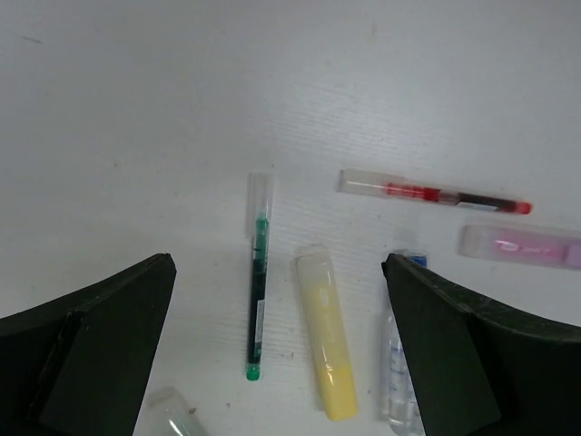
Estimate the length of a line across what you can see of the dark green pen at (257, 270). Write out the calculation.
Real span ≈ 14.0 cm
Edge pixels: (253, 380), (261, 174)
Span in the image = √((261 - 253)² + (380 - 174)²) = 206 px
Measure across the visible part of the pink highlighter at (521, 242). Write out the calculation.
Real span ≈ 2.4 cm
Edge pixels: (519, 262), (523, 230)
Span in the image = √((523 - 519)² + (262 - 230)²) = 32 px
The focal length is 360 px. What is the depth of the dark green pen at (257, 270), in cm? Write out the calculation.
Depth = focal length · real span / span in the image = 360 · 14.0 / 206 = 24.5 cm
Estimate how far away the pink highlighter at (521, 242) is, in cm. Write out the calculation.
Depth = focal length · real span / span in the image = 360 · 2.4 / 32 = 27.0 cm
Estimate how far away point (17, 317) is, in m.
0.08
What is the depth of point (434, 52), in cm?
23.3
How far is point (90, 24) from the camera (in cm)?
20.2
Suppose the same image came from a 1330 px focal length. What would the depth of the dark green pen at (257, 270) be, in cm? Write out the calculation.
Depth = focal length · real span / span in the image = 1330 · 14.0 / 206 = 90.4 cm
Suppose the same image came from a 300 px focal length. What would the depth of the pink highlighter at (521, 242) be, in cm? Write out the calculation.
Depth = focal length · real span / span in the image = 300 · 2.4 / 32 = 22.5 cm
